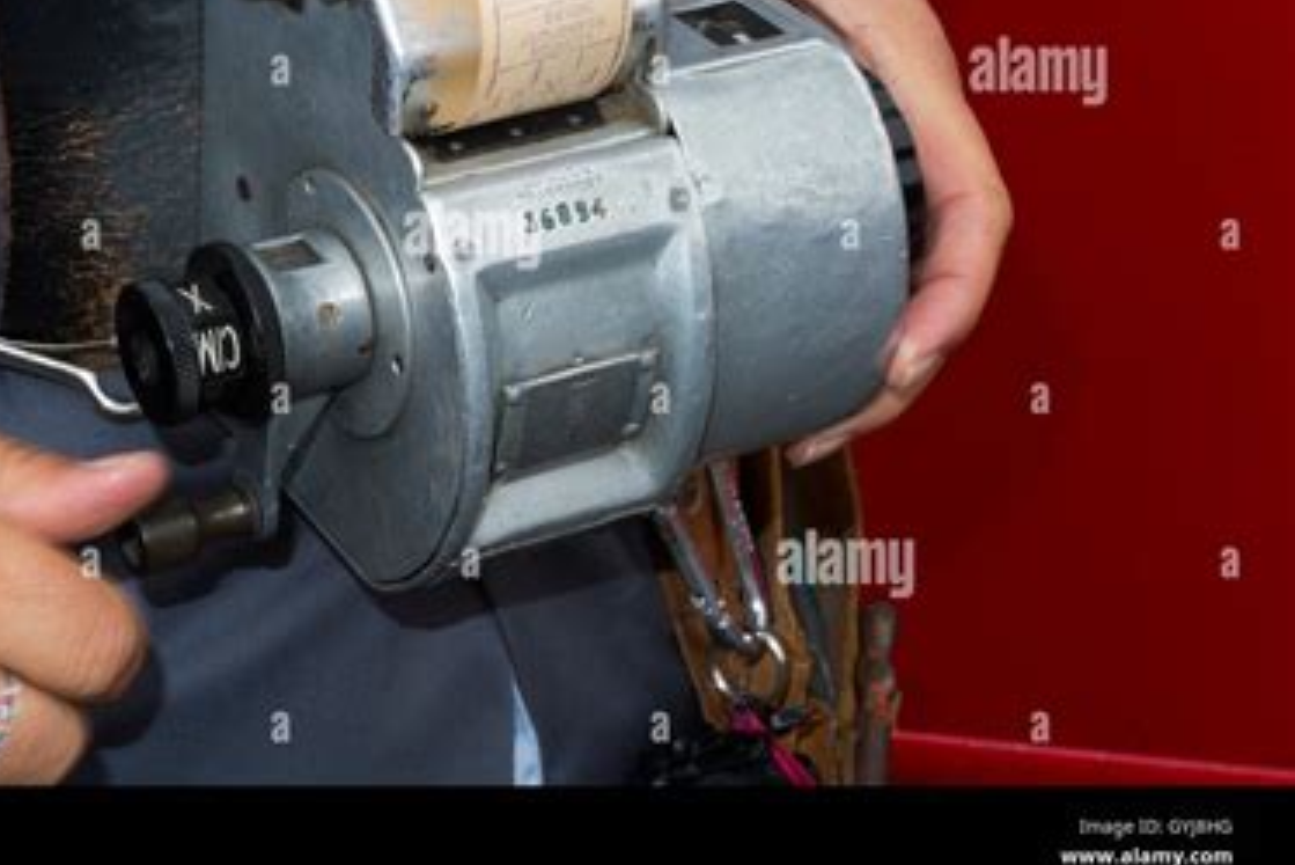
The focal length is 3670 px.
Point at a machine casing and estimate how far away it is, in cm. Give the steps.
Pixel: (536, 234)
Edge pixels: (210, 102), (876, 373)
Apparent span = √((876 - 210)² + (373 - 102)²) = 719 px
Real span ≈ 14.3 cm
Distance from the camera = focal length × real span / apparent span = 3670 × 14.3 / 719 = 73.0 cm
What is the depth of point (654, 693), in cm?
87.2
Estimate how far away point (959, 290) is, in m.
0.813
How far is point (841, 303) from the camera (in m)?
0.756
